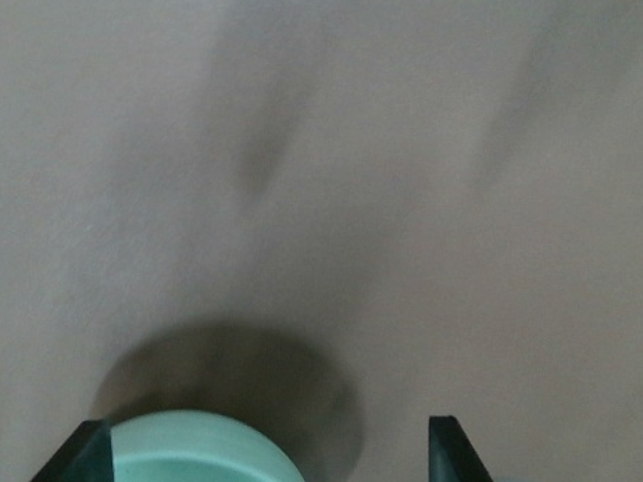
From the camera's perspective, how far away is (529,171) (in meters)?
0.230

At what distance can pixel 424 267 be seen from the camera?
242mm

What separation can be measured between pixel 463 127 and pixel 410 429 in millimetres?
153

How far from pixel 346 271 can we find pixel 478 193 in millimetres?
66

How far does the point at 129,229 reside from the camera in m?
0.224

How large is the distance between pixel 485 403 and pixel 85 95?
23.2 centimetres

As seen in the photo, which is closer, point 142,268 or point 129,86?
point 129,86

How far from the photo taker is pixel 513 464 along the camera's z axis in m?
0.288

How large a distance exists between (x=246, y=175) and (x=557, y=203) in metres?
0.135

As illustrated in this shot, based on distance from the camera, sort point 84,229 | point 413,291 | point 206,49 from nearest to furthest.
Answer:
point 206,49 < point 84,229 < point 413,291

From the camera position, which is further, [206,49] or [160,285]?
[160,285]

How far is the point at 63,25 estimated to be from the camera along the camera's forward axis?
0.634 feet

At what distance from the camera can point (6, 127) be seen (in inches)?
8.05

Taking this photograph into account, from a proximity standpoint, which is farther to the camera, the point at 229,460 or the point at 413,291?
the point at 413,291

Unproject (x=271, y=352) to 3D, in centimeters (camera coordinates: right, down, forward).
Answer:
(-2.3, 5.1, 25.0)

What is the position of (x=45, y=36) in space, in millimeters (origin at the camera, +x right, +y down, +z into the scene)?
(-103, -76, 194)

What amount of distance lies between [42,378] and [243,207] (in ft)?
0.410

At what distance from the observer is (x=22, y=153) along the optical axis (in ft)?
0.685

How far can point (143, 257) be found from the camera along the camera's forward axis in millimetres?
229

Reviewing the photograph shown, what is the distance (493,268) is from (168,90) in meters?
0.159

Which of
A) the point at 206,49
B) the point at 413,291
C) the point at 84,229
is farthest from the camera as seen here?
the point at 413,291

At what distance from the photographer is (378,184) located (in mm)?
226

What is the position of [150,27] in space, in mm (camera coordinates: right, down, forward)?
(-64, -80, 196)
